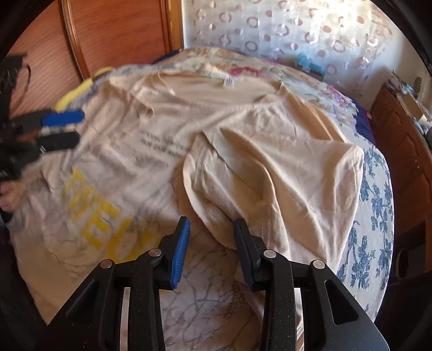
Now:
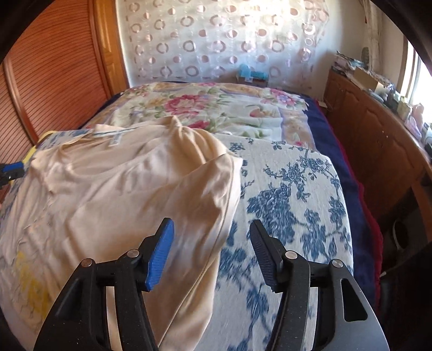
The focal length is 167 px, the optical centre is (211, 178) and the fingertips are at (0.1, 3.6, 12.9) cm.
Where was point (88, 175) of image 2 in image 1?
[205, 103]
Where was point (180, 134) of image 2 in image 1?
[296, 100]
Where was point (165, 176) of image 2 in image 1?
[293, 127]
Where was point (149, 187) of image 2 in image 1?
[282, 130]
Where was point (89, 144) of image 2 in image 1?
[191, 79]
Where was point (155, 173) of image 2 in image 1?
[284, 121]
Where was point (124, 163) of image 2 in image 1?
[248, 104]
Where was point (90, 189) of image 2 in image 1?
[210, 116]
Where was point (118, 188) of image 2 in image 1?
[248, 122]
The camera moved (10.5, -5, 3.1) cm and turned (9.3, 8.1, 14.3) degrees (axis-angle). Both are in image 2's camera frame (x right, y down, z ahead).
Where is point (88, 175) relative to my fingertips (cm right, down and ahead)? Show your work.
In image 1: (205, 103)
Lens distortion: too large to triangulate
Depth by eye ≈ 17.7 cm
Right of the camera ≈ -16.3 cm
Down from the camera ≈ -0.5 cm
From the fingertips = (right, down, depth) − fingertips = (-16.3, -0.5, 17.7) − (0.1, 3.6, 12.9) = (-16.4, -4.1, 4.8) cm
Would closing now pinch that exact spot? no
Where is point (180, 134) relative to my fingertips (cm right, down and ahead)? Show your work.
In image 1: (296, 100)
Lens distortion: too large to triangulate
Depth by eye ≈ 20.7 cm
Right of the camera ≈ -4.0 cm
Down from the camera ≈ -5.7 cm
From the fingertips = (right, down, depth) − fingertips = (-4.0, -5.7, 20.7) − (0.1, 3.6, 12.9) = (-4.1, -9.3, 7.8) cm
Would closing now pinch that exact spot? no
